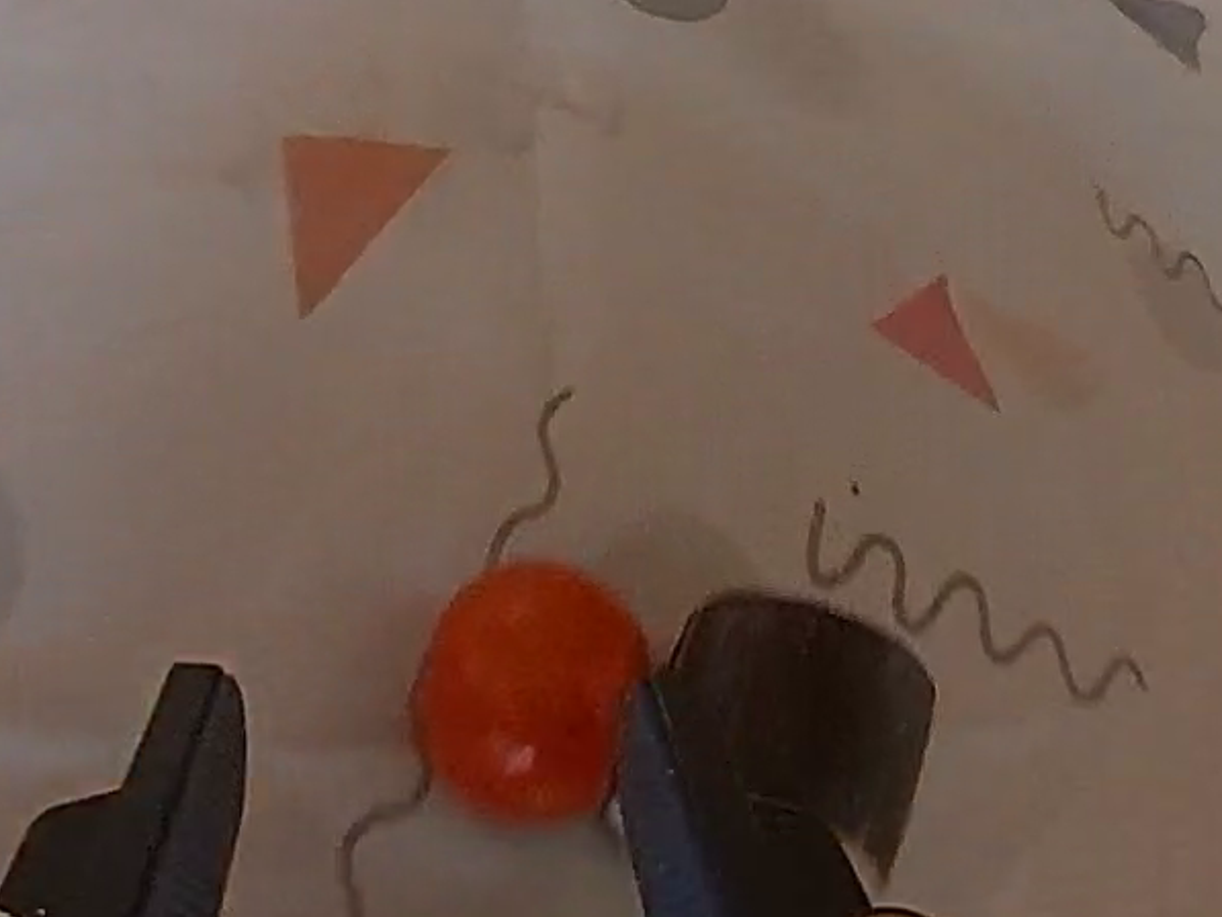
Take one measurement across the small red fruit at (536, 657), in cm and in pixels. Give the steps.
Actual span ≈ 3.1 cm
Endpoints: (488, 821), (564, 564)
Span in the image = √((564 − 488)² + (821 − 564)²) = 268 px
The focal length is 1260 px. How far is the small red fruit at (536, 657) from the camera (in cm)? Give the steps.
Depth = focal length × actual span / span in the image = 1260 × 3.1 / 268 = 14.6 cm
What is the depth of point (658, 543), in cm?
17.3
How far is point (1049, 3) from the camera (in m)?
0.245
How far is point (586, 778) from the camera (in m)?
0.135
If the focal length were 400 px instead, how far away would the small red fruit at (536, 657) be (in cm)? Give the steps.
Depth = focal length × actual span / span in the image = 400 × 3.1 / 268 = 4.6 cm
